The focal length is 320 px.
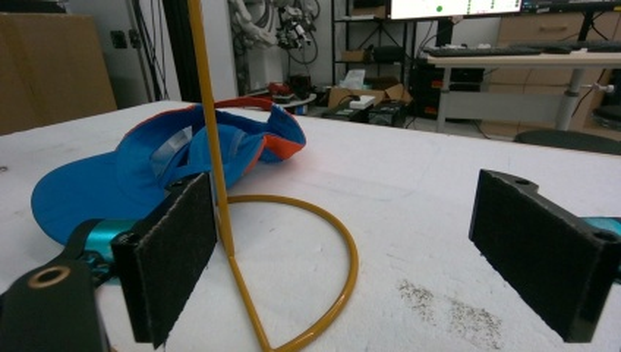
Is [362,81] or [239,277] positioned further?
[362,81]

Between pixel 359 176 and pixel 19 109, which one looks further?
pixel 19 109

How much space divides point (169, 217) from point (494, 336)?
15.6 cm

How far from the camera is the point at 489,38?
100.43 inches

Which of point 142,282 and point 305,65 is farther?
point 305,65

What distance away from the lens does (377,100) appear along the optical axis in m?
1.985

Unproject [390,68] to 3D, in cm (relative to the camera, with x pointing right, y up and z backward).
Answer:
(74.2, 99.1, -294.0)

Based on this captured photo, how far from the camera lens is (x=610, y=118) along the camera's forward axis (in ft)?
3.944

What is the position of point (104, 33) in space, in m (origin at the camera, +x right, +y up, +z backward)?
(-1.329, 0.921, -2.043)

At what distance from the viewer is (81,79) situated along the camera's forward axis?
1.706 m

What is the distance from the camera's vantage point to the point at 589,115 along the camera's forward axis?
1.964 metres

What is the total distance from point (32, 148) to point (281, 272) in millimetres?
433

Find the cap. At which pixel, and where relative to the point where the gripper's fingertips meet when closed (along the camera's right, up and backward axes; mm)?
[147, 172], offset (-159, 9, -180)

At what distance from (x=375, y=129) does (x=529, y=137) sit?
870 millimetres

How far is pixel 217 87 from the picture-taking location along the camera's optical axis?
94.27 inches

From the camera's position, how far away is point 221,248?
8.49 inches

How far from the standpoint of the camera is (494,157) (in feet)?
1.116

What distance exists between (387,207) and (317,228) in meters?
0.063
